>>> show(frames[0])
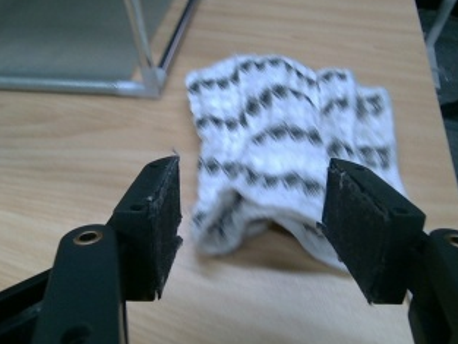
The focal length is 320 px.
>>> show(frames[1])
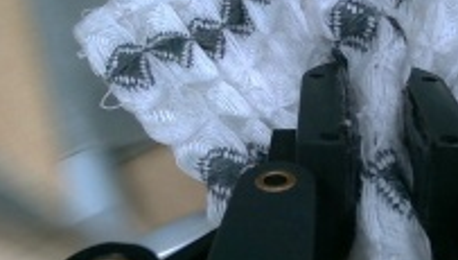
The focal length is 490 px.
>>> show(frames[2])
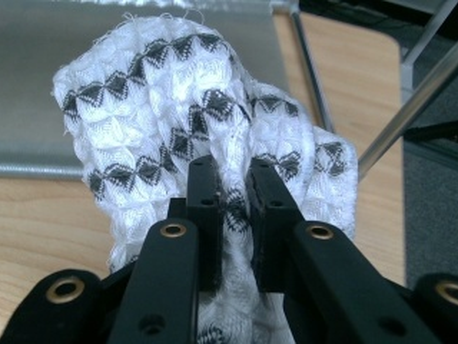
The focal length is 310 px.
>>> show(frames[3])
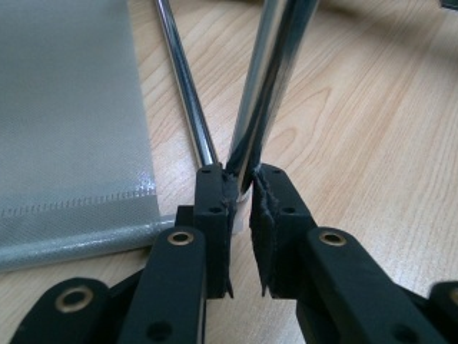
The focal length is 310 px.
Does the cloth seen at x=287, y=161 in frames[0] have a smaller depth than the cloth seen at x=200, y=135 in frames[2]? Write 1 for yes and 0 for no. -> 0
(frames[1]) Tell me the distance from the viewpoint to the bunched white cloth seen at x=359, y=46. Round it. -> 10 centimeters.
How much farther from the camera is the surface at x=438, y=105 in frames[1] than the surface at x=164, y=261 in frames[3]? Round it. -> 2 centimeters.
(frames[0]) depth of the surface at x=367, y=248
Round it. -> 8 centimeters.
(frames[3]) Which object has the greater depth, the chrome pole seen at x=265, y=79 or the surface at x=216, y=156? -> The surface at x=216, y=156.
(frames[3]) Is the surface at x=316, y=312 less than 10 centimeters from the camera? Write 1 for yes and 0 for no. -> 1
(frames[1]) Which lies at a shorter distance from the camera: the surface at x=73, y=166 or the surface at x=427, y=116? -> The surface at x=427, y=116.
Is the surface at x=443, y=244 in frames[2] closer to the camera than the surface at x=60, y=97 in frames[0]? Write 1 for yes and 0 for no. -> 0
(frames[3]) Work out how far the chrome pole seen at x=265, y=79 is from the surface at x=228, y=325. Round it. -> 9 centimeters.
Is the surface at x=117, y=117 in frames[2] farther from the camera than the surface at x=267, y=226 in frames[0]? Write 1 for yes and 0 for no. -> 0
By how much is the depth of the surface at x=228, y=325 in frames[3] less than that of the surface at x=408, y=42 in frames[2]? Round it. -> 150 centimeters.
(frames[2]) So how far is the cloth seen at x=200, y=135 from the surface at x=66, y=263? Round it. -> 13 centimeters.
